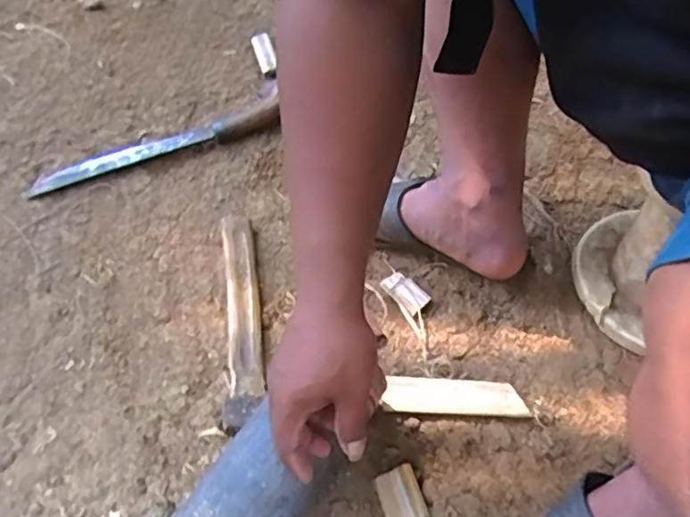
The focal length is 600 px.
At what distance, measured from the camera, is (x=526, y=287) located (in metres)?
0.697

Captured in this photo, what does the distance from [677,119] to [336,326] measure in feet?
0.800

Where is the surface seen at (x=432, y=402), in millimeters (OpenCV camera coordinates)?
(90, 148, 620)

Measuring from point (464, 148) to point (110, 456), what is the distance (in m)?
0.463

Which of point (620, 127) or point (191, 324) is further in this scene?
point (191, 324)

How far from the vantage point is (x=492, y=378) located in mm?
641

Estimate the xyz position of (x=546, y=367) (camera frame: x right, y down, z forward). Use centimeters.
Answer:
(21.4, 11.6, 64.0)

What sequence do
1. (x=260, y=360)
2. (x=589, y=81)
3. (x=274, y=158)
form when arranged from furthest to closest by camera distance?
(x=274, y=158)
(x=260, y=360)
(x=589, y=81)

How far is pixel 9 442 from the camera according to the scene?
1.969 feet

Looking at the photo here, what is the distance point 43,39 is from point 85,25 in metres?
0.074

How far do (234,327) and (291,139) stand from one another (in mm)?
317

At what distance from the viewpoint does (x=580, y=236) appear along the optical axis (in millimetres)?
736

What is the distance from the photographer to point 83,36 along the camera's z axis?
3.428 feet

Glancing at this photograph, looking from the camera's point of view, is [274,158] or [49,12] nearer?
[274,158]

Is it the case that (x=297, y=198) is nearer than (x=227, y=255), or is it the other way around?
(x=297, y=198)

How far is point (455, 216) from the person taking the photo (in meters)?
0.636

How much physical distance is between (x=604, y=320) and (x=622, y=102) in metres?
0.365

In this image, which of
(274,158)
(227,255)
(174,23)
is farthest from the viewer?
(174,23)

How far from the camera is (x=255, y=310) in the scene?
67.9cm

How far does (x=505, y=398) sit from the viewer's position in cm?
61.5

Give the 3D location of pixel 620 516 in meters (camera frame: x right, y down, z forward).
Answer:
(0.218, 0.204, 0.478)

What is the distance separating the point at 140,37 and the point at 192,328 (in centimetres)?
60.4

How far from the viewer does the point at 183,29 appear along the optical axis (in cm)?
104.5
